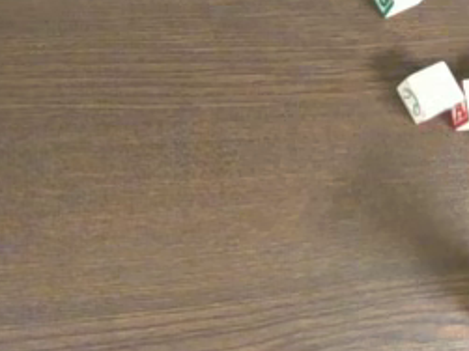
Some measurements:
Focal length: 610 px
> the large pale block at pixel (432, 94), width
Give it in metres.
0.037 m
